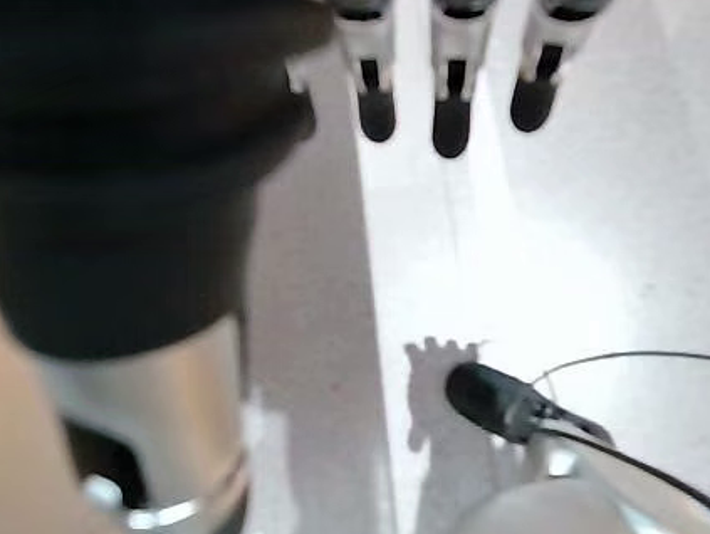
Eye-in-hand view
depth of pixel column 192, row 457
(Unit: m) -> 0.093 meters
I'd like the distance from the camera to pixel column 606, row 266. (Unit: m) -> 0.613 meters
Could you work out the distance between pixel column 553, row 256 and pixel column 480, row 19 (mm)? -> 542 millimeters
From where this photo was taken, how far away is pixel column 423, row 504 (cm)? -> 59.4 centimeters
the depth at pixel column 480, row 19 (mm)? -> 131 millimeters
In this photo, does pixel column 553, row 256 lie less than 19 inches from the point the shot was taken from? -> no
